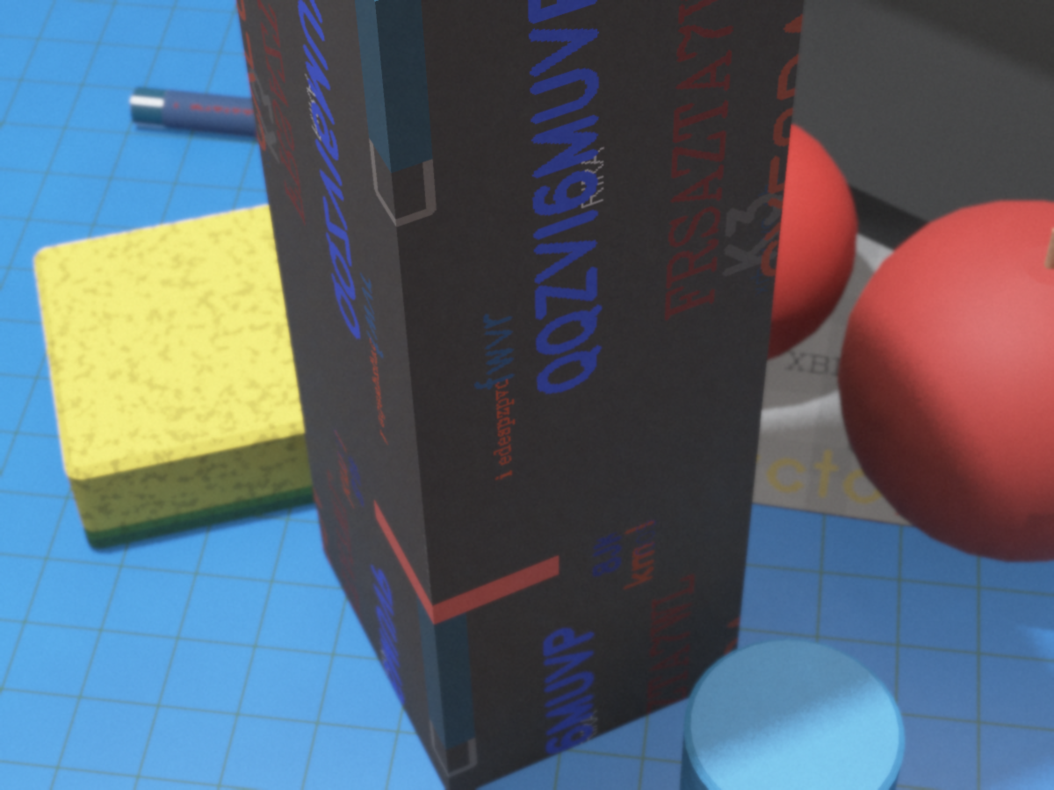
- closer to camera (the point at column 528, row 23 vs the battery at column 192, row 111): The point at column 528, row 23.
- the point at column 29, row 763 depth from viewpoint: 451 millimeters.
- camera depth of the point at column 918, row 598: 474 millimeters.
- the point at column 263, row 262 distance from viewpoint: 503 millimeters.
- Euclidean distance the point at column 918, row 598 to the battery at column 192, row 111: 234 millimeters.
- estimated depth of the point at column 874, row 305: 453 millimeters.
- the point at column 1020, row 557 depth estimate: 453 millimeters.
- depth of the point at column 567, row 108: 310 millimeters.
